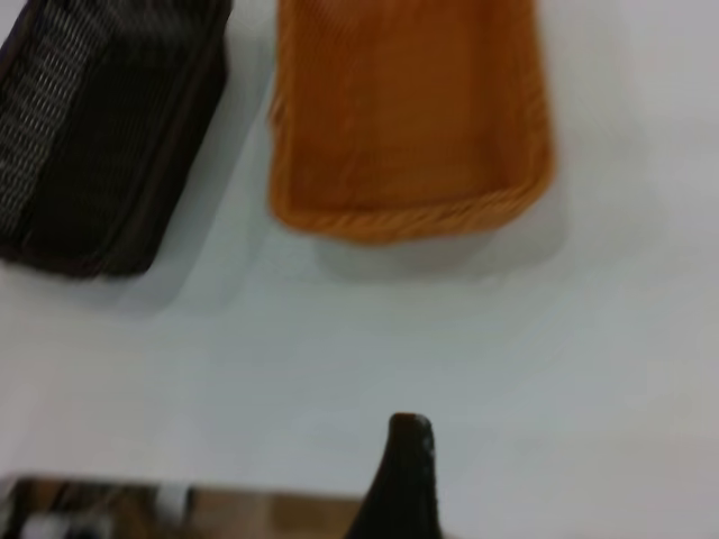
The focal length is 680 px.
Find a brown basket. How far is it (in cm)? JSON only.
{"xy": [409, 125], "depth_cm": 56.1}
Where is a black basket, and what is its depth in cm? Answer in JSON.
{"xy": [108, 135], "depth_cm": 64.9}
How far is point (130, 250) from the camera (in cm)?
53.7
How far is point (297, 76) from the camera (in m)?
0.516
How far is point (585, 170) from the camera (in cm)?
50.7
